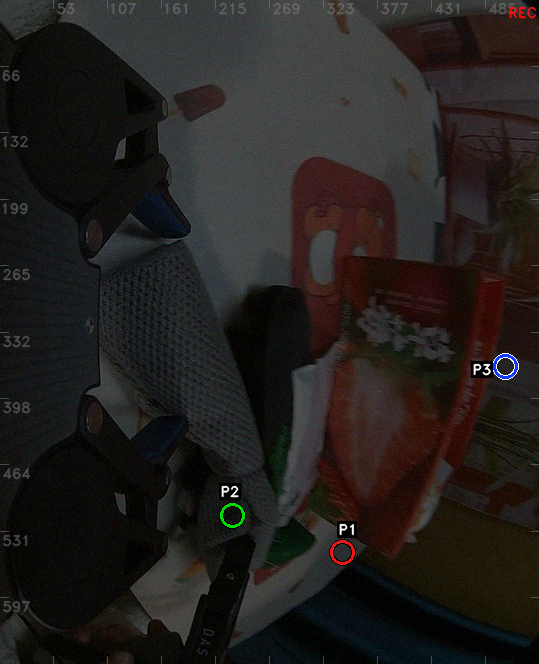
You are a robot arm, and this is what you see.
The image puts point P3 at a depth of 53 cm.
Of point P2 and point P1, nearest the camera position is point P2.
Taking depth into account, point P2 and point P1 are 52 cm apart.
